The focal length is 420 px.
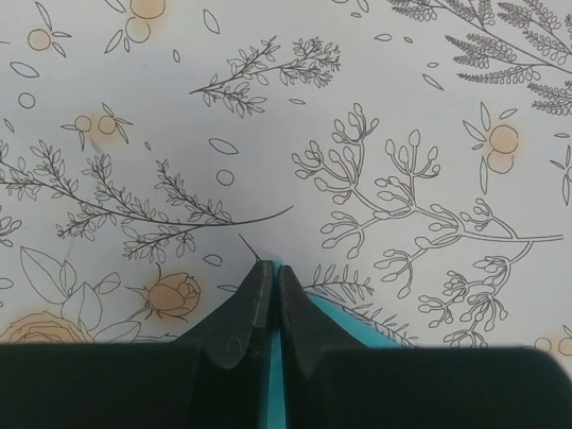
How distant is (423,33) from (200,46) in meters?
0.081

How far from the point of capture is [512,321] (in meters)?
0.153

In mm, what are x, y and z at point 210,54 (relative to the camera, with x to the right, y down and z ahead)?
(-28, -58, 152)

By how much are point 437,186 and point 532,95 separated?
4.8 cm

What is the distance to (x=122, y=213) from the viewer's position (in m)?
0.153

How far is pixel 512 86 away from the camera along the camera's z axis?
0.500 ft

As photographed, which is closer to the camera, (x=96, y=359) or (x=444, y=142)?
(x=96, y=359)

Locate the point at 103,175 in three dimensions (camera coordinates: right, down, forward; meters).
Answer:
(-0.068, -0.014, 0.152)

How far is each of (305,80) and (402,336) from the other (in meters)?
0.100

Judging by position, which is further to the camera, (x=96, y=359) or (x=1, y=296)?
(x=1, y=296)

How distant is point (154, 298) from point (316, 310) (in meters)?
0.078

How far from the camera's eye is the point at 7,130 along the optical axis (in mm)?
152

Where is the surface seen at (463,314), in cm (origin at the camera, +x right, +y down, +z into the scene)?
(6.5, 3.7, 15.3)

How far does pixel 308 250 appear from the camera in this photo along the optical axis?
15.3 centimetres

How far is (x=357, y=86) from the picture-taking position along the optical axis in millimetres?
152

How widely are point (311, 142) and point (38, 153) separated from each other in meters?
0.101

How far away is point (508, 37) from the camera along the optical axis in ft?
0.499

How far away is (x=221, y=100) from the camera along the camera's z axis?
0.152 m

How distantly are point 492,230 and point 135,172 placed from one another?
5.23 inches

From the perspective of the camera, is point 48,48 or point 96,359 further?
point 48,48

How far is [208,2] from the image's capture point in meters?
0.152
